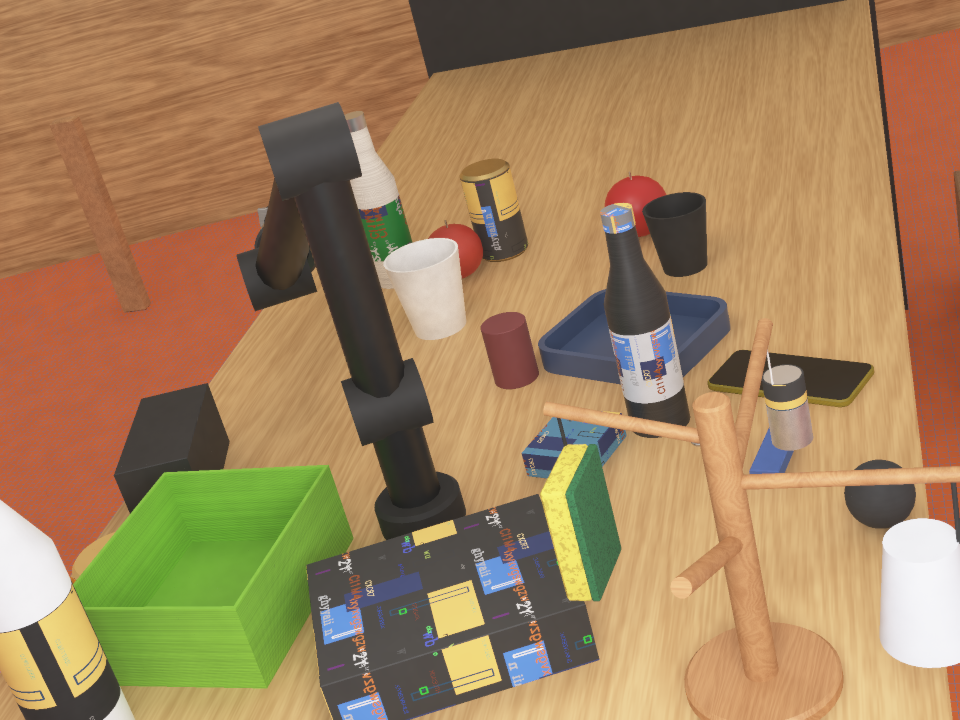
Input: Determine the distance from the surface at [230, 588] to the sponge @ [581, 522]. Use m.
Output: 0.49
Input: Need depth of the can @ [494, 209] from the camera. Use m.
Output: 1.79
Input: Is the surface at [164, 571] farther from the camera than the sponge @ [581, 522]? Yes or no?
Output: yes
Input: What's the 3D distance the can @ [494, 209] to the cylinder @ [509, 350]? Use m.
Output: 0.35
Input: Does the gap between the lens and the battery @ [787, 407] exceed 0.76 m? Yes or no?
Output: yes
